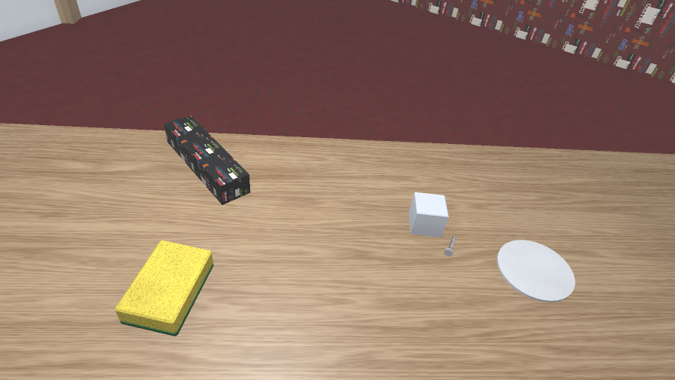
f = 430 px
Prompt: Using depth, how far is the block at [428, 214] from the sponge at [166, 288]? No need to be exact.
Response: 34 centimetres

Prompt: Identify whichever of the spot at pixel [123, 328] and the box at [208, 159] lies farther from the camera.
Response: The box at [208, 159]

Prompt: Which is nearest the camera out of the block at [428, 214] and the spot at pixel [164, 296]?
Response: The spot at pixel [164, 296]

Prompt: What's the depth to the sponge at [166, 288]? No need to be exact.
Response: 48 centimetres

Prompt: From the camera, how far is the coaster at [536, 271]? No need to be exact.
Response: 58 centimetres

